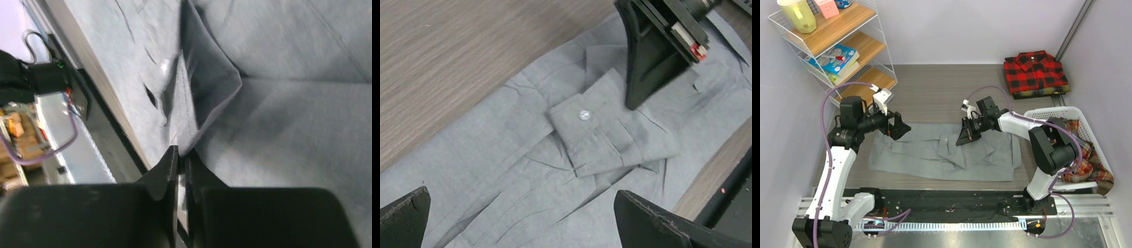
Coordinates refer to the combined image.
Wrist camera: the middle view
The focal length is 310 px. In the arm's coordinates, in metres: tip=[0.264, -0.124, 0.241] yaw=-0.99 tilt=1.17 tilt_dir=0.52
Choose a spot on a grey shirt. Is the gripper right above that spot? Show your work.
Grey shirt: pixel (539, 226)
Spot straight below the gripper: (497, 226)
Error right in the image ≈ 0.049 m
Error up in the image ≈ 0.000 m
Image right, in the arm's axes = (cos(yaw), sin(yaw)) = (cos(-0.99), sin(-0.99)) = (0.549, -0.836)
Image up, in the arm's axes = (-sin(yaw), cos(yaw)) = (0.836, 0.549)
Move = error right * image right + error up * image up = 0.049 * (0.549, -0.836) + 0.000 * (0.836, 0.549) = (0.027, -0.041) m
New position = tip + move = (0.264, -0.124) + (0.027, -0.041) = (0.291, -0.165) m
Length of the move = sqrt(0.027^2 + (-0.041)^2) = 0.049 m
Lined up (within 0.02 m)? 0.049 >= 0.02, so no
